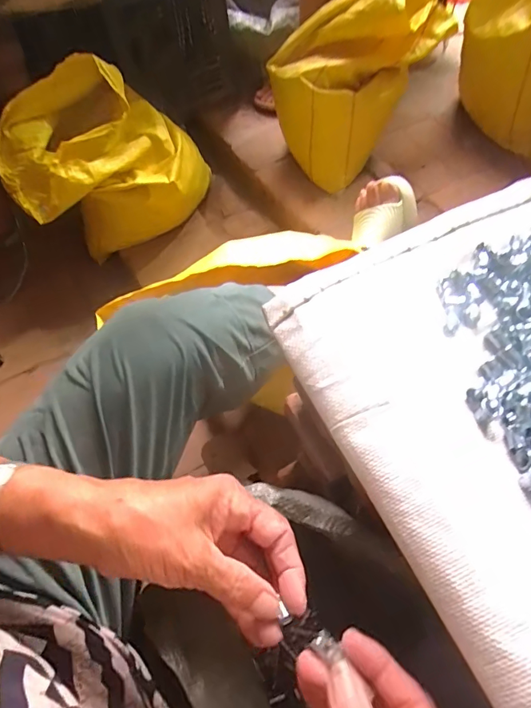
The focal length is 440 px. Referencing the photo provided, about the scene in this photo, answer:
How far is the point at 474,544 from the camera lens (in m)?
0.225

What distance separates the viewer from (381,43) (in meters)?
0.890

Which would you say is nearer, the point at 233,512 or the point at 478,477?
the point at 478,477

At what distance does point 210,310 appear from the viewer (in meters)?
0.444

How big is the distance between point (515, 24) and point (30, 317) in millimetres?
1273

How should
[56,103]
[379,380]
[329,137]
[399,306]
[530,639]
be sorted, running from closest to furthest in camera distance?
[530,639]
[379,380]
[399,306]
[56,103]
[329,137]

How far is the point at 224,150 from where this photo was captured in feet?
3.704

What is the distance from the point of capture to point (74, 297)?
1051mm

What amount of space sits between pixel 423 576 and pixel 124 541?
0.524 ft

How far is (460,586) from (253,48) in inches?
52.34

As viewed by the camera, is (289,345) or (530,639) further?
(289,345)

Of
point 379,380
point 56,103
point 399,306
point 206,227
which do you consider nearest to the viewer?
point 379,380

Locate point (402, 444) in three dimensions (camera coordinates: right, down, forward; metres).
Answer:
(0.077, 0.051, 0.250)

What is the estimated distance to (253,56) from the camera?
1.151 meters

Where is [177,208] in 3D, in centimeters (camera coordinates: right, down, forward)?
(-18.8, -31.3, 91.4)

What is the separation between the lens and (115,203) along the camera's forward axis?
2.810ft

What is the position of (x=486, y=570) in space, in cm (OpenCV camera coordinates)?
(10.8, 10.5, 22.0)

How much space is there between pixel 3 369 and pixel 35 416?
2.146 ft

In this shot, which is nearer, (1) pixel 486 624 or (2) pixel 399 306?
(1) pixel 486 624

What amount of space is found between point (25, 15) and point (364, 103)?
2.146 feet

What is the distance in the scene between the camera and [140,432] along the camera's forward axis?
371mm

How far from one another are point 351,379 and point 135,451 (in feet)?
0.657

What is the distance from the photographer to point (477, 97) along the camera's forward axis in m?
1.094
